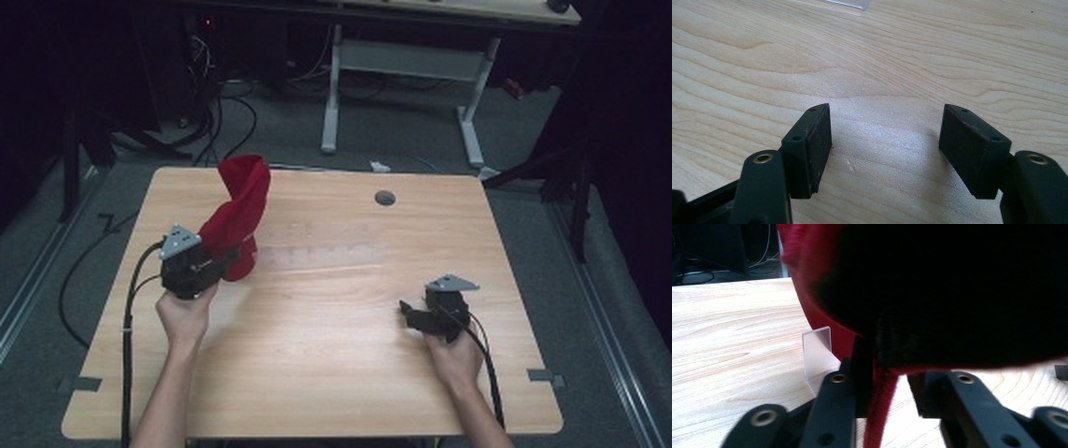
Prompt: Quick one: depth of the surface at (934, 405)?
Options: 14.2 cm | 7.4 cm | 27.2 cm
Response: 7.4 cm

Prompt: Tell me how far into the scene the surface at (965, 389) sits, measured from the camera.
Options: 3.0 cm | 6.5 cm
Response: 6.5 cm

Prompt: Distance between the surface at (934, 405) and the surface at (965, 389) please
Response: 1.4 cm.

